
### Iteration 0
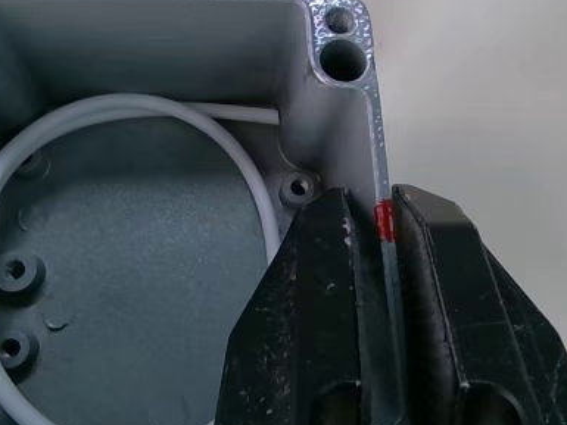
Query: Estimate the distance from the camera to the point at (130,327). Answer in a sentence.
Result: It's about 10.7 cm away.

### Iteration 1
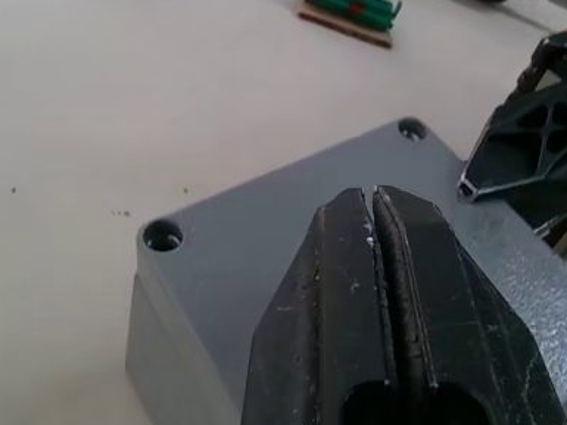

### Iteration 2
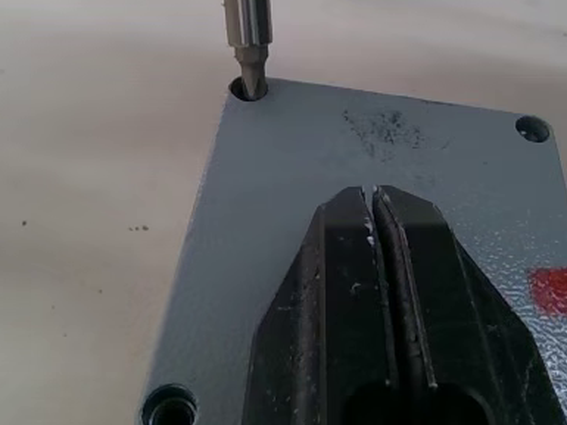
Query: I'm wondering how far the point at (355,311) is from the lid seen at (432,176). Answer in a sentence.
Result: It's about 5.5 cm.
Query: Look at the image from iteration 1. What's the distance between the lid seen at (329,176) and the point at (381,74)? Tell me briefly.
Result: Roughly 15.6 cm in a straight line.

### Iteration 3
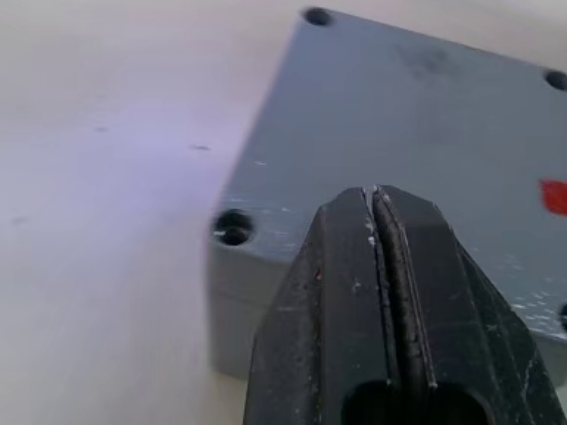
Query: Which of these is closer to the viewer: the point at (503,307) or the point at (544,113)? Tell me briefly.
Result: Going with the point at (503,307).
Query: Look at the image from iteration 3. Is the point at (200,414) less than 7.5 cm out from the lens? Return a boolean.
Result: False
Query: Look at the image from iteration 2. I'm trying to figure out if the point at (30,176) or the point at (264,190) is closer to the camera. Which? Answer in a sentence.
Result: The point at (264,190) is nearer.
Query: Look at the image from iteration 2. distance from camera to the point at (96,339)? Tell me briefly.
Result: About 15.0 cm.
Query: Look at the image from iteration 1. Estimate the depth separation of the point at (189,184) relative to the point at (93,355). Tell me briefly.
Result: Around 4.4 cm deeper.
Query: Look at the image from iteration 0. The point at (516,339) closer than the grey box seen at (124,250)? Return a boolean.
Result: True
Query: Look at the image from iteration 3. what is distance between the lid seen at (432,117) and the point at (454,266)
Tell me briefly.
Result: ~6.7 cm
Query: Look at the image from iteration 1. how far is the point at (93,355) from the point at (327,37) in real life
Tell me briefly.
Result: About 18.9 cm.
